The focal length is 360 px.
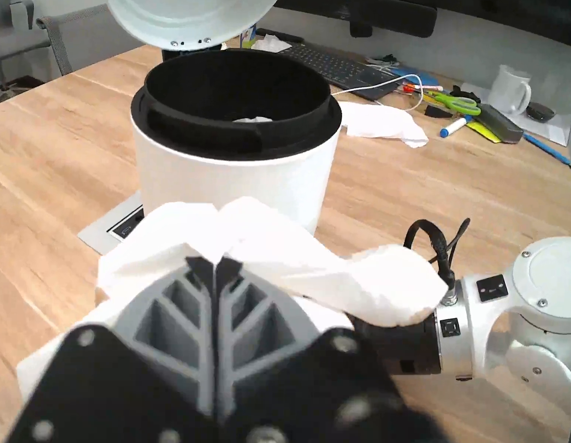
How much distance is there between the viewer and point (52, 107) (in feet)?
2.236

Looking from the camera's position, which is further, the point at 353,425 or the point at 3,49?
the point at 3,49

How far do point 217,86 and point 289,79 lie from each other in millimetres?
72

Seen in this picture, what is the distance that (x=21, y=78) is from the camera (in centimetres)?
209.8

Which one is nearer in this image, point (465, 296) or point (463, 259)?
point (465, 296)

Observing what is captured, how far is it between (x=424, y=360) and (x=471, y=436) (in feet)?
0.449

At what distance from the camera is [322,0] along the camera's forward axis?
0.925 m

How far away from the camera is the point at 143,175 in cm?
26.7

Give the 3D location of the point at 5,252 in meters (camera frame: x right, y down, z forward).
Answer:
(-0.359, 0.050, 0.405)

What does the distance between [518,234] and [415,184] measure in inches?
6.83

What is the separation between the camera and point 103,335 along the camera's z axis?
7.6 centimetres

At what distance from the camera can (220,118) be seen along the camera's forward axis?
36.0 cm

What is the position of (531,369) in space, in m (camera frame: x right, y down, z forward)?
(0.172, 0.105, 0.251)

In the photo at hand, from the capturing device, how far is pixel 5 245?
412mm

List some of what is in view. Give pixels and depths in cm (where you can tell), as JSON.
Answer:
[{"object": "white pedal bin", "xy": [232, 175], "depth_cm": 22.8}, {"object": "grey outlet plate", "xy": [120, 232]}, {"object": "tissue", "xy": [307, 266]}]

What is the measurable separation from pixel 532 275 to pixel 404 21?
81.5 centimetres

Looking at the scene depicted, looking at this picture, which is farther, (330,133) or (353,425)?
(330,133)

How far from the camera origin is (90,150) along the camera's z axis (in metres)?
0.583
